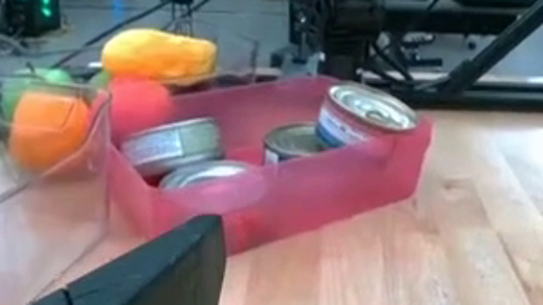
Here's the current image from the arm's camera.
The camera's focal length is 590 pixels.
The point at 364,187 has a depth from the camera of 47.6 cm.
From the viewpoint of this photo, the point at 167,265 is 8.6 cm away.
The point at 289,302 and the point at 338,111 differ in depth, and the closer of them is the point at 289,302.
